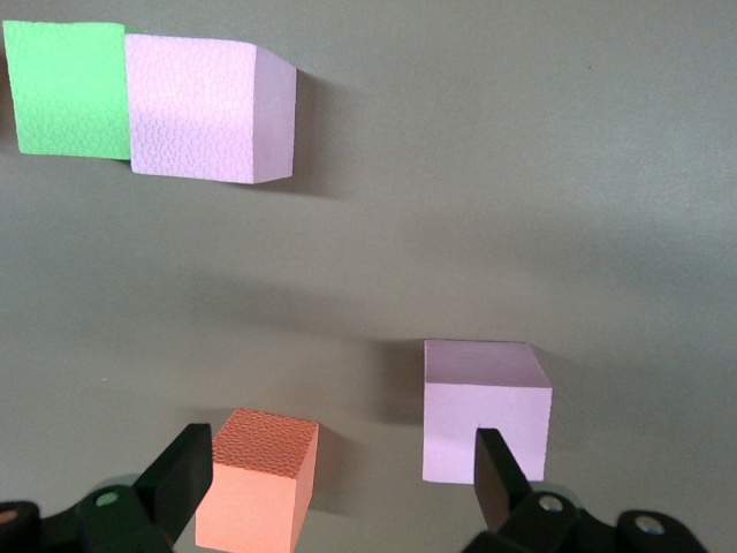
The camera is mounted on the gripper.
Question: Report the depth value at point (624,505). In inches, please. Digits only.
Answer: 11.7

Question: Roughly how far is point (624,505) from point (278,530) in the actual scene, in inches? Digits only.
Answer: 9.0

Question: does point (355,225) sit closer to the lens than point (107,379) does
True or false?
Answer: true

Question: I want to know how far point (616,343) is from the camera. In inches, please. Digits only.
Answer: 10.7

